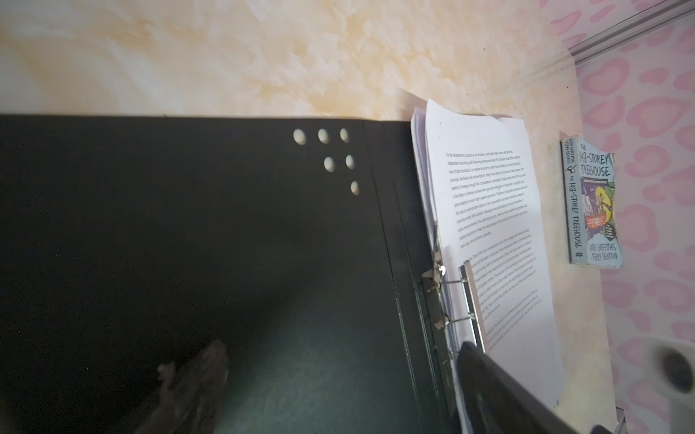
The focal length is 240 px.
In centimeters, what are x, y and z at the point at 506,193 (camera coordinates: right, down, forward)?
(18.1, -2.3, 26.1)

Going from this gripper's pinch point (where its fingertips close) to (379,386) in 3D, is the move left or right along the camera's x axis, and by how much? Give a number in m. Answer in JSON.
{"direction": "right", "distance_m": 0.025}

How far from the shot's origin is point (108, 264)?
0.082 metres

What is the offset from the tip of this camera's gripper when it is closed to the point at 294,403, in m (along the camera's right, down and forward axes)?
(-0.019, 0.031, 0.020)

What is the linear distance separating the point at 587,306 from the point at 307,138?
0.564 metres

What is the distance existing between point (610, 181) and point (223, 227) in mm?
643

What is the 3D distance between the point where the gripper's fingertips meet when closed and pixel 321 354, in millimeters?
34

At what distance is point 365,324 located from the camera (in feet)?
0.463

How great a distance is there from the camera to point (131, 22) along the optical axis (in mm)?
93

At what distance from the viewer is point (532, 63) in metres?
0.367

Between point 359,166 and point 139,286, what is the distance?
0.117m

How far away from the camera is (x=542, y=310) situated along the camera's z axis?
0.295 meters

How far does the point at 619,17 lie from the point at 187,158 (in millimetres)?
813

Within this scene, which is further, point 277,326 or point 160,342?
point 277,326

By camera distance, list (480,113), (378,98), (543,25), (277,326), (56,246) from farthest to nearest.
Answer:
1. (543,25)
2. (480,113)
3. (378,98)
4. (277,326)
5. (56,246)

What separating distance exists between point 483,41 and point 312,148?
0.273m

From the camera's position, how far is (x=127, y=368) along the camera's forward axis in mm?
82

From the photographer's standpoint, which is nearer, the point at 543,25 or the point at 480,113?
the point at 480,113

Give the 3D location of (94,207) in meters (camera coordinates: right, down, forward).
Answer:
(-0.082, -0.003, 0.081)

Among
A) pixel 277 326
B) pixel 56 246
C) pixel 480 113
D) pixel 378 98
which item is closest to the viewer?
pixel 56 246

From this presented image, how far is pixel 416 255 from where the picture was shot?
0.565 feet

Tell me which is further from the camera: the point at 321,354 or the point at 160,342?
the point at 321,354

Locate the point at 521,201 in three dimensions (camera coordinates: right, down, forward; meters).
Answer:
(0.214, -0.016, 0.284)

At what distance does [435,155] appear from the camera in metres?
0.191

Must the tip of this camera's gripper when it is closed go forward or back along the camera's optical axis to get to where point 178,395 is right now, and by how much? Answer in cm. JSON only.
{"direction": "back", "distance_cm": 2.5}

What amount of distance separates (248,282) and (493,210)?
0.239m

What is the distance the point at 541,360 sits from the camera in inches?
11.06
